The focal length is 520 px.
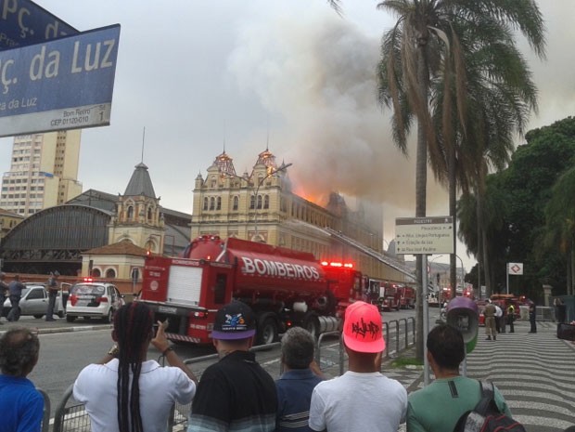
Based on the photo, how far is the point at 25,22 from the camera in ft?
16.3

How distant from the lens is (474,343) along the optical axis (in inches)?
243

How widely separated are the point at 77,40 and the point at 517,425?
460cm

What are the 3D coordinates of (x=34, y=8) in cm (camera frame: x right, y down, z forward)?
(-240, -196, 496)

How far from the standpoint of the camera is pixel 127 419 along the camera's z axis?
108 inches

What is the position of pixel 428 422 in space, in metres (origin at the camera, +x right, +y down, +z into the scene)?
(0.74, 1.09, 2.77)

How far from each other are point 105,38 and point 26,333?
2.81 m

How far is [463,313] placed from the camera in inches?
243

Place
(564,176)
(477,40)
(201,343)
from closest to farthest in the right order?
1. (201,343)
2. (477,40)
3. (564,176)

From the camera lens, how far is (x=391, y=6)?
44.6 feet

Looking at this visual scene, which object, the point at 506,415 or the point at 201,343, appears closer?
the point at 506,415

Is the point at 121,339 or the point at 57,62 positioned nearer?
the point at 121,339

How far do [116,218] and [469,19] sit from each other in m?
70.3

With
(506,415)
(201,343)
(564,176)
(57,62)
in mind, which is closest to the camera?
(506,415)

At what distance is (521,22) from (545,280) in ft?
142

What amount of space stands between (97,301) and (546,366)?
1671 cm

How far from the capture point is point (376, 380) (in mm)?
2887

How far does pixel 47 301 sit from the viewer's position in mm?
23109

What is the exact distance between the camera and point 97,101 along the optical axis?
4.61 m

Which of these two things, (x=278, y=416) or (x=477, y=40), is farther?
(x=477, y=40)

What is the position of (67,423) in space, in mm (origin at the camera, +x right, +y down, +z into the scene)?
(-1685, 1582, 3990)

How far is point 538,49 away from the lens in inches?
547

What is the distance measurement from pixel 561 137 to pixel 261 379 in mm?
48444
